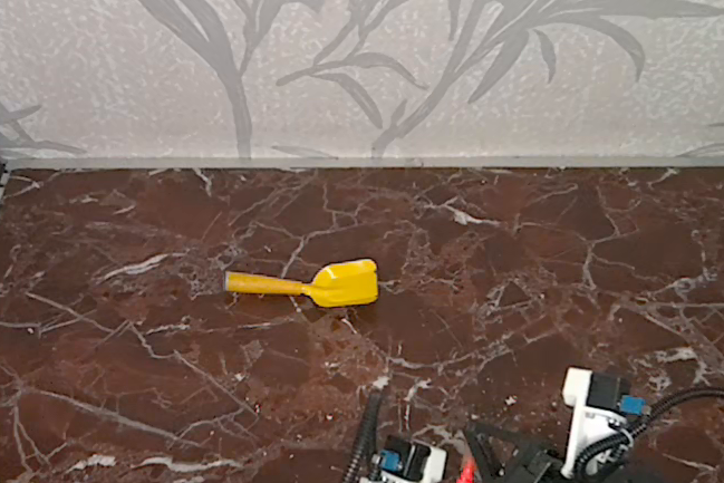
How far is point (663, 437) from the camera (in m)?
0.962
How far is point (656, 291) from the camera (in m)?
1.098
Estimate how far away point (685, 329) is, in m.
1.058
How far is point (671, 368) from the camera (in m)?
1.022
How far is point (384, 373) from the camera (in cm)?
101.7
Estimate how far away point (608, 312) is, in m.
1.073
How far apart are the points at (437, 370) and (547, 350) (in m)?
0.145
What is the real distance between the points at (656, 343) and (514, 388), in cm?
20.0
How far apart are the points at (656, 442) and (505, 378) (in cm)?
18.5
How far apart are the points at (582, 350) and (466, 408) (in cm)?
17.6
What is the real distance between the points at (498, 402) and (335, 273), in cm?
27.0
